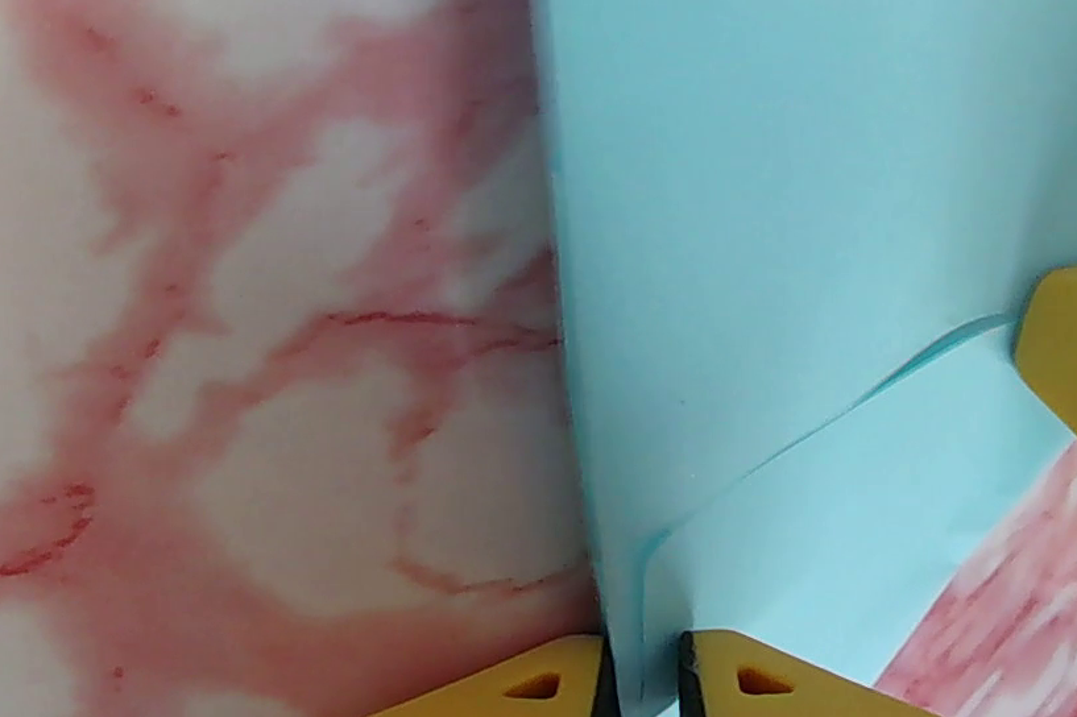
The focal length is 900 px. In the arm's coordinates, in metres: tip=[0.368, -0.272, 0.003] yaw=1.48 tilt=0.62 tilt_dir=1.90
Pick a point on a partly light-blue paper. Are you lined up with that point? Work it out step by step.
Partly light-blue paper: at (852, 54)
Going straight down, the gripper lands at: (593, 637)
Error right in the picture ≈ 0.031 m
Error up in the picture ≈ 0.062 m
Picture right, in the arm's axes = (cos(yaw), sin(yaw)) = (cos(1.48), sin(1.48)) = (0.091, 0.996)
Picture up, in the arm's axes = (-sin(yaw), cos(yaw)) = (-0.996, 0.091)
Move = error right · picture right + error up · picture up = 0.031 · (0.091, 0.996) + 0.062 · (-0.996, 0.091) = (-0.059, 0.037) m
Target = tip + move = (0.368, -0.272) + (-0.059, 0.037) = (0.309, -0.235) m
Distance to move = √((-0.059)² + 0.037²) = 0.070 m
Lined up (within 0.02 m)? 0.070 ≥ 0.02, so no
